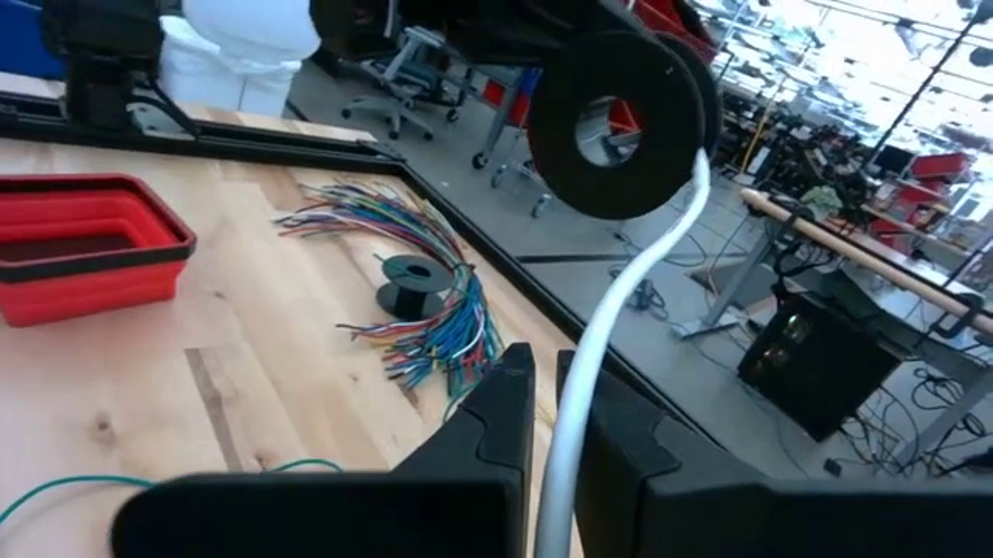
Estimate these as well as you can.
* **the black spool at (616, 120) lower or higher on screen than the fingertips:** higher
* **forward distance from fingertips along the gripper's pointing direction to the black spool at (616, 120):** 11 cm
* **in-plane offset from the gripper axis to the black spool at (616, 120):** right 3 cm, then up 5 cm
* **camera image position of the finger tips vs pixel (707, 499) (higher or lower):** higher
